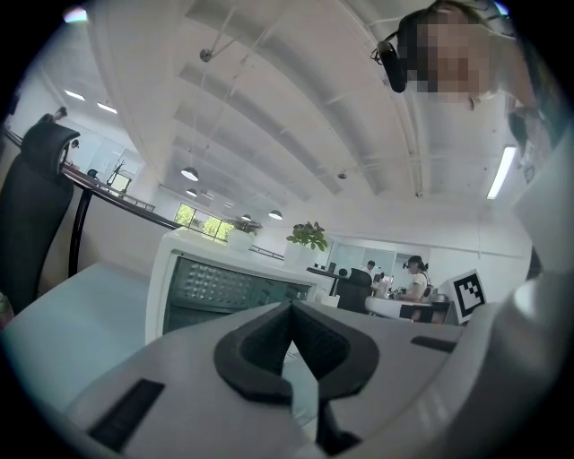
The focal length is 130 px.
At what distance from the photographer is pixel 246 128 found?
109.49 inches

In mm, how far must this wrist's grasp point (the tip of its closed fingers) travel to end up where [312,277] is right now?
243

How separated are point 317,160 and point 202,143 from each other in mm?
3331

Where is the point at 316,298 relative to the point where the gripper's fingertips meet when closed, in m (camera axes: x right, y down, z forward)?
(0.068, 0.128, 0.242)

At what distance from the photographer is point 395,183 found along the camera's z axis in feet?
9.34

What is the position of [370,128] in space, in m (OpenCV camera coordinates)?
(1.565, -1.995, 1.973)

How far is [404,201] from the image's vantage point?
2923mm

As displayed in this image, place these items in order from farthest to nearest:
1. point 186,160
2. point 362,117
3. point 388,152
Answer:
point 186,160 → point 388,152 → point 362,117

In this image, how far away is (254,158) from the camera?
363.2 cm

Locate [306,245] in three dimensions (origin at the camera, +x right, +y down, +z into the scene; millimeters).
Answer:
(51, 36, 391)

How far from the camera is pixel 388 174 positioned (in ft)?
8.93

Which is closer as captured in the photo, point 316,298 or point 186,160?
point 316,298

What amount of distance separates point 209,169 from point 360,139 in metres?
4.48

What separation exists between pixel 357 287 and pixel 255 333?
63.49 inches

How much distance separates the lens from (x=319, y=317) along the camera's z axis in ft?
0.25

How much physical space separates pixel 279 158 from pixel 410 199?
3.74 m

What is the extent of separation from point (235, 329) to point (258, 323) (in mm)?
15

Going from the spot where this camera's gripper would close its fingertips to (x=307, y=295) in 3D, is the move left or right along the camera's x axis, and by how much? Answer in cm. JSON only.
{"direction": "right", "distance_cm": 4.2}

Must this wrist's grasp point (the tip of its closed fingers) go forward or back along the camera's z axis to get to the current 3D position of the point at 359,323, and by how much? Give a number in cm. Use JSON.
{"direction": "back", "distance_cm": 4.6}

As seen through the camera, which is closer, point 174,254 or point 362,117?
point 174,254

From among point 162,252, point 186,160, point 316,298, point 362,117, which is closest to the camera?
point 162,252

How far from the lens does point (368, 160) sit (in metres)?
2.64

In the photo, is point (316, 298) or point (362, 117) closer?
point (316, 298)

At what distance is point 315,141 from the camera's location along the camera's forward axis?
2.76m

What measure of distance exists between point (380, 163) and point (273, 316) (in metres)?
3.60

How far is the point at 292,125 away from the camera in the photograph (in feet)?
8.29

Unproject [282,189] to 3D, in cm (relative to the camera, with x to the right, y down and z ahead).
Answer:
(-23.6, -155.0, 470.1)
